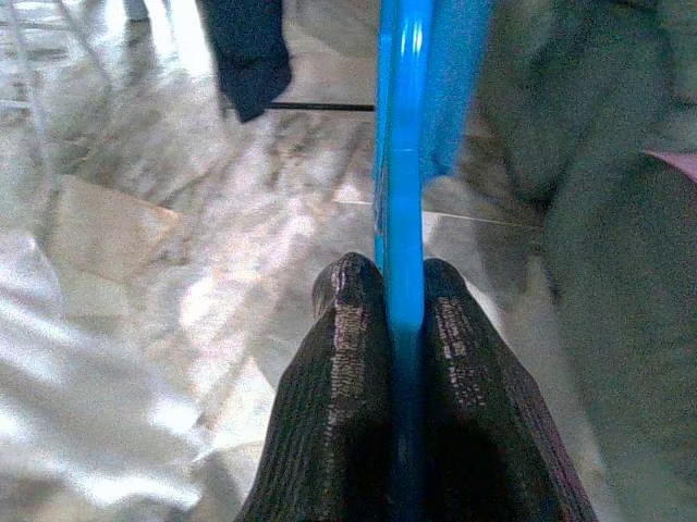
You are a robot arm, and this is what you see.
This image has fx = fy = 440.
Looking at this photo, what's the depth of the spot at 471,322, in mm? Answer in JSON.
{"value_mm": 68}
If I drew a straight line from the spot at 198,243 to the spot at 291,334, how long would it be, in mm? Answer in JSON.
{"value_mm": 285}
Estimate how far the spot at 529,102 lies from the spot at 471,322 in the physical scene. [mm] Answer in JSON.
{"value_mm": 947}
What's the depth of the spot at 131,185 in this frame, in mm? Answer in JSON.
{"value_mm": 987}
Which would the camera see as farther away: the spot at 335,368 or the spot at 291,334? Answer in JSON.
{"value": "spot at 291,334"}
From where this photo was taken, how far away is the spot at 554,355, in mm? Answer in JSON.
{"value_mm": 813}
